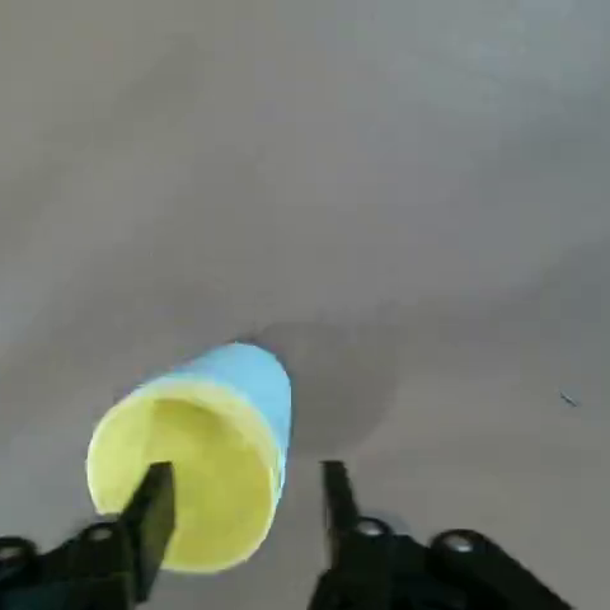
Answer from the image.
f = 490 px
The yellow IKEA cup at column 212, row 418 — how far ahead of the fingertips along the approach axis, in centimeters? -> 0.5 cm
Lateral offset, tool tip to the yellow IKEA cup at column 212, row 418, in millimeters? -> 12 mm to the left
